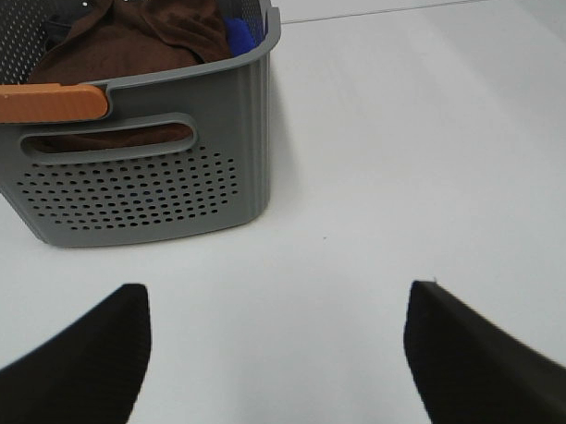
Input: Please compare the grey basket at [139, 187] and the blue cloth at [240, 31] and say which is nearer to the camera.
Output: grey basket
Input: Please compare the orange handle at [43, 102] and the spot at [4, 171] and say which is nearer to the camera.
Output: orange handle at [43, 102]
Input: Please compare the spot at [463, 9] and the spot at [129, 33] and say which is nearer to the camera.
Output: spot at [129, 33]
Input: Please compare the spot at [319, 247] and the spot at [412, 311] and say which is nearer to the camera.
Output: spot at [412, 311]
